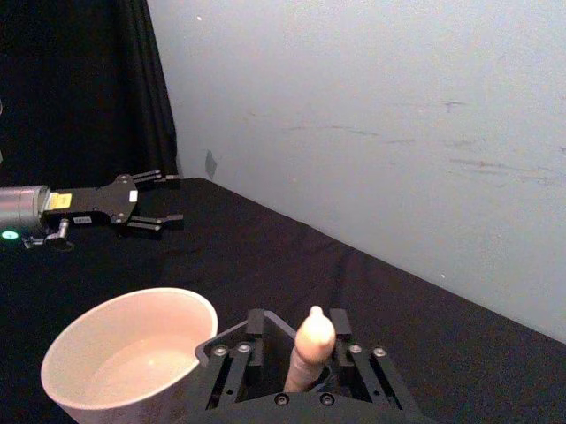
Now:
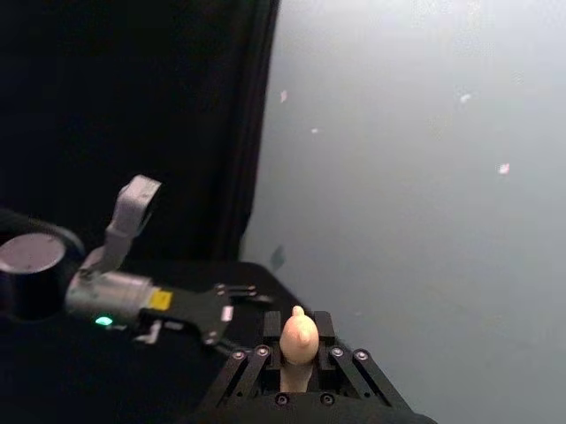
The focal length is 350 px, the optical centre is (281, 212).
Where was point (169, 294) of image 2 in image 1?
[70, 194]
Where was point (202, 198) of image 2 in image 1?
[119, 130]
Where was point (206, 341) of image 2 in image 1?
[115, 221]
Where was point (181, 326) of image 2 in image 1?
[90, 218]
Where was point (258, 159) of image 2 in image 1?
[163, 73]
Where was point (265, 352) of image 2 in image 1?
on the gripper
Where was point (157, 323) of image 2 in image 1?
[64, 221]
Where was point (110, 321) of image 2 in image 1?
[15, 233]
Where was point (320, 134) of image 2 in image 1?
[208, 20]
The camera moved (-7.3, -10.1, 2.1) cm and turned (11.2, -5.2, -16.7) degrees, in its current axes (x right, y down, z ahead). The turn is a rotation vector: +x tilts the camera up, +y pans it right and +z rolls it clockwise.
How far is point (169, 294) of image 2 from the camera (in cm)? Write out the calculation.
Match in image 1: (70, 194)
Lens distortion: small
With the camera's turn undone = (70, 194) rotated by (-11.2, 5.2, 16.7) degrees = (116, 208)
Parallax in y = 208 - 294 = -86 px
Pixels from centre = 208 - 212 = -4 px
Depth = (focal length * move down - pixels from centre * move ahead) / parallax = (350 * (-10.1) - (-4) * 2.1) / (-86) = (-3535 - (-8.4)) / (-86) = -3526.6 / (-86) = 41.0 cm
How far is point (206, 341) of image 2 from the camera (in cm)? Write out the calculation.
Match in image 1: (115, 221)
Lens distortion: small
With the camera's turn undone = (115, 221) rotated by (-11.2, 5.2, 16.7) degrees = (145, 245)
Parallax in y = 245 - 341 = -96 px
Pixels from centre = 245 - 212 = 33 px
Depth = (focal length * move down - pixels from centre * move ahead) / parallax = (350 * (-10.1) - 33 * 2.1) / (-96) = (-3535 - 69.3) / (-96) = -3604.3 / (-96) = 37.5 cm
